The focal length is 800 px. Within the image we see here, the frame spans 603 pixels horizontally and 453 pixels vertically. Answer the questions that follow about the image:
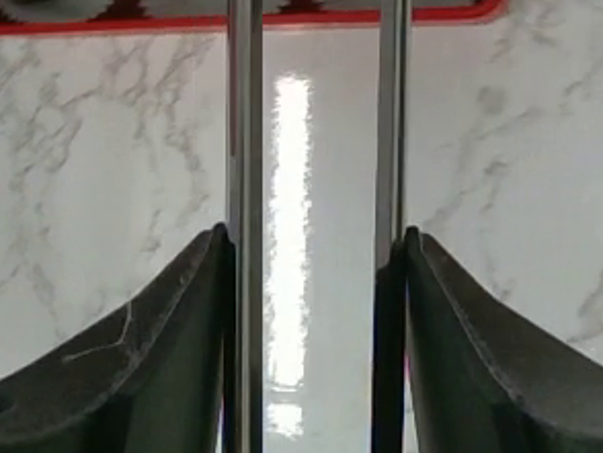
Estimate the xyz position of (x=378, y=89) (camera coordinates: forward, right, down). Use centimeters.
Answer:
(35.9, 3.5, -6.2)

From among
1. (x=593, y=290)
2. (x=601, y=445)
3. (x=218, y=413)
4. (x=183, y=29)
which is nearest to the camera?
(x=601, y=445)

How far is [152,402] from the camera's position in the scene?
0.084 meters

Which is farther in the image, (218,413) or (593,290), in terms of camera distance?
(593,290)

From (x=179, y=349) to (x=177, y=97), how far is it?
30.4 centimetres

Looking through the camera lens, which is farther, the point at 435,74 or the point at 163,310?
the point at 435,74

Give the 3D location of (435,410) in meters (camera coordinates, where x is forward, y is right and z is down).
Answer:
(0.108, 0.018, 0.024)

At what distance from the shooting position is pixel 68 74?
403mm

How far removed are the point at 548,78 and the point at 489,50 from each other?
2.8 centimetres

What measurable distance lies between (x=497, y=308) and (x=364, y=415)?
29.8cm

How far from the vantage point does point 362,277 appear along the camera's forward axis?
14.95 inches

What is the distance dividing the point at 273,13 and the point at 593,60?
13.7 centimetres

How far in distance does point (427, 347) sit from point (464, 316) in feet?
0.048

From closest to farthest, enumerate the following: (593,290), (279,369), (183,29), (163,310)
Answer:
1. (163,310)
2. (183,29)
3. (593,290)
4. (279,369)

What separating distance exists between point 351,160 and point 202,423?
0.865 ft

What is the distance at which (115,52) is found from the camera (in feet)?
1.291

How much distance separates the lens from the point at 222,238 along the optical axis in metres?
0.142

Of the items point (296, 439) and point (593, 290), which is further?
point (296, 439)

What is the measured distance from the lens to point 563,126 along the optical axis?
34.0 centimetres

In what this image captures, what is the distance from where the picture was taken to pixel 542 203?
34.9 centimetres

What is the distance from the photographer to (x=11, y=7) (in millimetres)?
372

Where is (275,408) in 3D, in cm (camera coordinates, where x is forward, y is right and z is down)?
(40.6, -1.2, 8.9)

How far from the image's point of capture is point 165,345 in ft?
0.312
